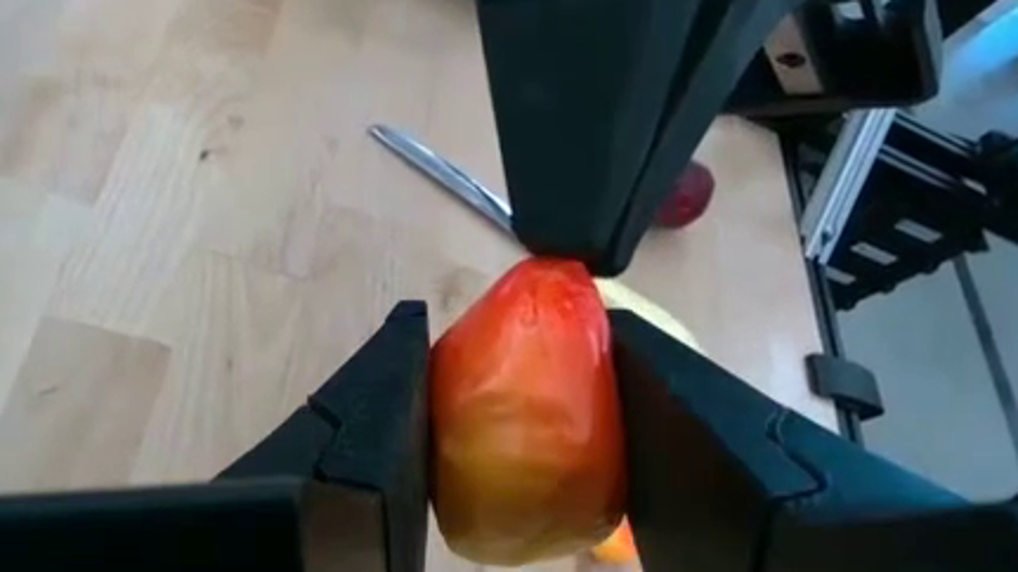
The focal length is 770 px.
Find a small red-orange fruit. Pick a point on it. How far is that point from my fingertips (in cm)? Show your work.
Where the fingertips would meet: pixel (520, 337), depth ≈ 11.0 cm
Small red-orange fruit: pixel (520, 410), depth ≈ 8.6 cm
Ahead = object depth - fingertip depth = 8.6 - 11.0 = -2.4 cm
Right of the fingertips ≈ -0.2 cm
Down from the fingertips ≈ 0.4 cm
Total distance = √(ahead² + right² + down²) = √((-2.4)² + (-0.2)² + 0.4²) = 2.4 cm
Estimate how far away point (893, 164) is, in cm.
60.2
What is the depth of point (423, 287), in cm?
36.6
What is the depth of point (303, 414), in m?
0.074
